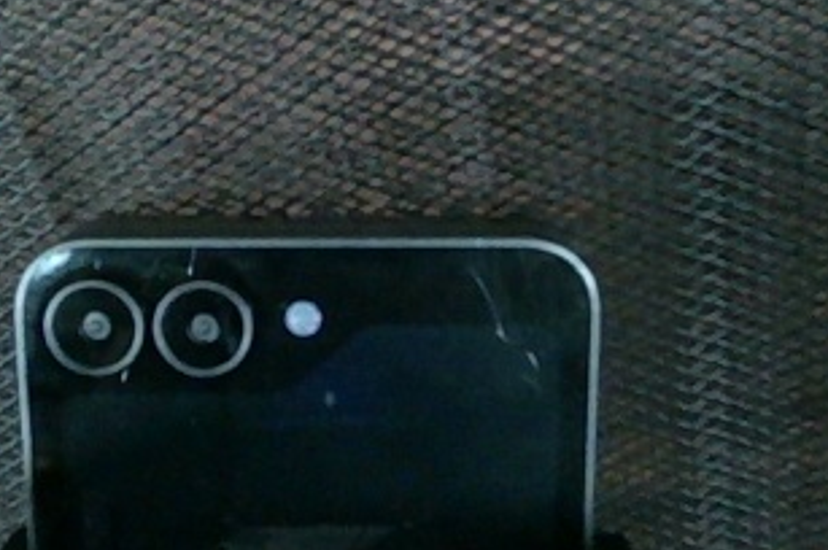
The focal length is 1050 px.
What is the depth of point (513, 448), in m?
0.13
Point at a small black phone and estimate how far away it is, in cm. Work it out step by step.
Pixel: (311, 451)
Edges: (34, 532), (589, 522)
Size in the image = sqrt((589 - 34)**2 + (532 - 522)**2) = 555 px
Actual size ~ 7.1 cm
Distance from the camera = focal length * actual size / size in the image = 1050 * 7.1 / 555 = 13.4 cm
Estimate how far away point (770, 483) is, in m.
0.24
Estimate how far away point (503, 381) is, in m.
0.13
